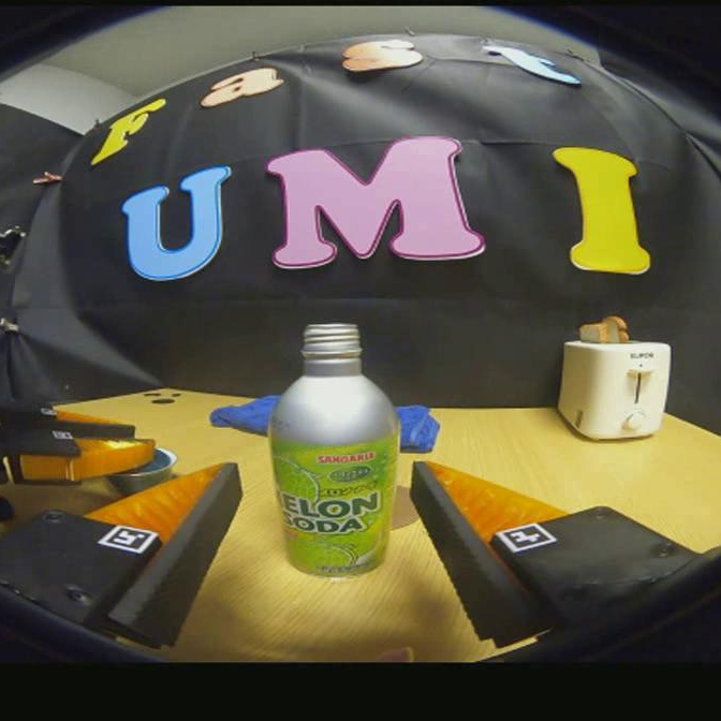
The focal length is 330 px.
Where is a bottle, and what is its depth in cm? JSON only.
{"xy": [336, 422], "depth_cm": 15.3}
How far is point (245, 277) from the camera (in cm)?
65.6
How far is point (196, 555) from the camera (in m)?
0.080
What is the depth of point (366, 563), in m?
0.164
